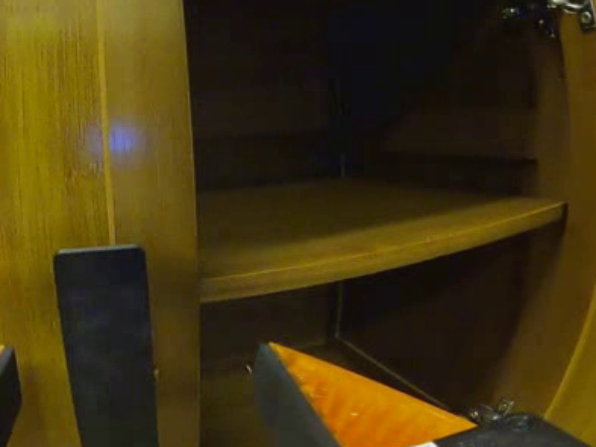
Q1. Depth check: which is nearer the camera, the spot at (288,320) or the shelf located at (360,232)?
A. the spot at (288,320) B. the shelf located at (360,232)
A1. B.

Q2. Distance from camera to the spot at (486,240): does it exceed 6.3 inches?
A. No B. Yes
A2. B.

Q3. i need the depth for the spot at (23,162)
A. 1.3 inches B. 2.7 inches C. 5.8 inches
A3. C.

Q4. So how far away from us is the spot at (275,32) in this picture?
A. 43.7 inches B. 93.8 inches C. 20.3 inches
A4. C.

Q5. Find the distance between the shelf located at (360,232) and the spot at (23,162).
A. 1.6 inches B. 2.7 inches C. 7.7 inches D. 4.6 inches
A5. C.

